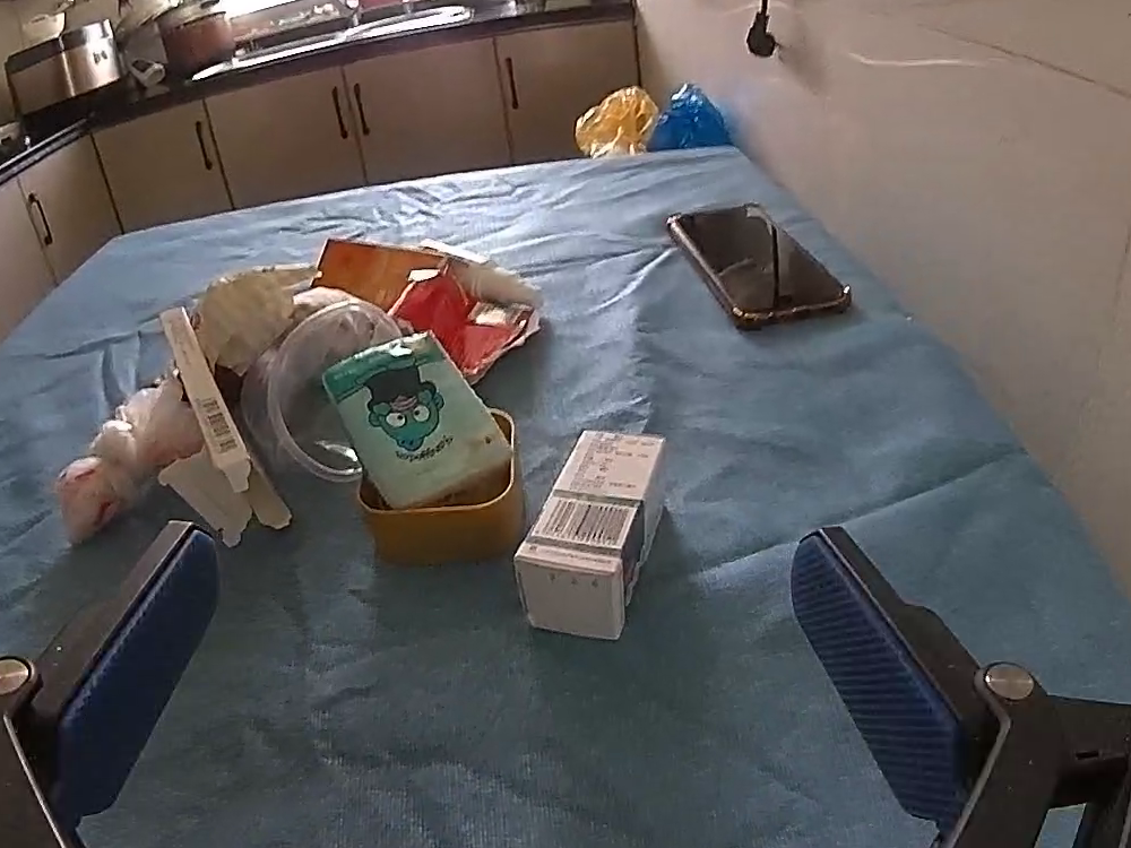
To bring the black phone located at <758, 267> to the horizontal middle of the image, push it to the left.
The knotted white plastic bag located at <122, 465> is offset from the green tissue pack located at <411, 420>, in the camera's directions, by 144 mm to the left, 28 mm down and 12 mm forward.
compared to the flattened white carton located at <213, 420>, the black phone located at <758, 267> is more to the right in this shot.
If the small white box located at <597, 533> were picked up and set down at the flattened white carton located at <213, 420>, it would have traveled across the image to the left.
Looking at the image, the black phone located at <758, 267> is positioned relative to the yellow cup located at <445, 521> in this vertical direction: up.
Pushing the knotted white plastic bag located at <122, 465> to the black phone located at <758, 267> moves it, in depth from the camera, farther
The photo shows the black phone located at <758, 267>, relative to the yellow cup located at <445, 521>, on the right.
